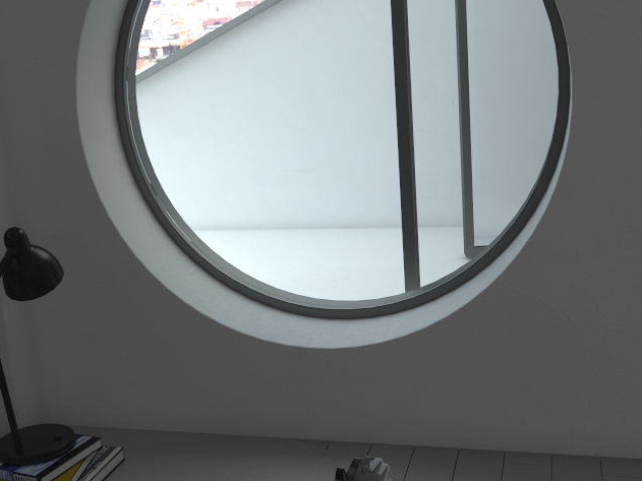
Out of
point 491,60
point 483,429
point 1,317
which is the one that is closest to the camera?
point 483,429

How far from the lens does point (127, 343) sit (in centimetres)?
291

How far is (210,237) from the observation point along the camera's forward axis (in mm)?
22996

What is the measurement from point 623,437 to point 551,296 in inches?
17.7

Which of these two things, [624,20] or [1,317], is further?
[1,317]

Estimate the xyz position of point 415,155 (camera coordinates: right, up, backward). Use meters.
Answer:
(4.13, 3.75, -39.77)

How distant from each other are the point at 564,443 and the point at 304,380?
776 mm

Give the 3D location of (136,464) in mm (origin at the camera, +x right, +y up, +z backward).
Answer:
(-559, -680, -2722)

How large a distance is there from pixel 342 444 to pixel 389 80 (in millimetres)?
20533

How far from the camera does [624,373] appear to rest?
2.54 metres

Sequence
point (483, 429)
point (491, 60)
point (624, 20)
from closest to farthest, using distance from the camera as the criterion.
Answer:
point (624, 20) → point (483, 429) → point (491, 60)

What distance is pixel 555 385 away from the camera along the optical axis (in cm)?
260

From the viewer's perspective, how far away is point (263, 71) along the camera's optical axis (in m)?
22.9

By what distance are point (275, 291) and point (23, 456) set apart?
17907 millimetres

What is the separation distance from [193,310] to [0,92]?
93 centimetres

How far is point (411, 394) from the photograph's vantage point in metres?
2.71

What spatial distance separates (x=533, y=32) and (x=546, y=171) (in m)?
47.1

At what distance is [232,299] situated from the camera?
9.83 ft

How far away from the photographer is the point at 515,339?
2594 millimetres

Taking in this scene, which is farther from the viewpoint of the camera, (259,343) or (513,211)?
(513,211)

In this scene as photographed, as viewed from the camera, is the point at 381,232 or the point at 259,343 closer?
the point at 259,343

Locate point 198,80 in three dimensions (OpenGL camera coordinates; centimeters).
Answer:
(-313, 409, -2291)

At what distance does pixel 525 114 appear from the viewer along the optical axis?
158 ft
